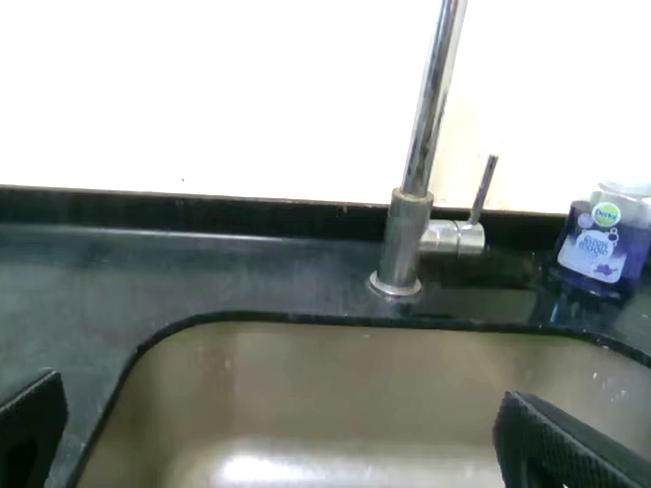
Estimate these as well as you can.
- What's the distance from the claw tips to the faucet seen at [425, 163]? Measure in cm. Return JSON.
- {"estimate_cm": 28.6}
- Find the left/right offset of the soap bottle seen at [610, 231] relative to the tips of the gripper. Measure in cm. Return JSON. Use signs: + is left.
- {"left_cm": -26.9}
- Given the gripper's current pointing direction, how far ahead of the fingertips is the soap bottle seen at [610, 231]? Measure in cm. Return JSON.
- {"estimate_cm": 27.9}
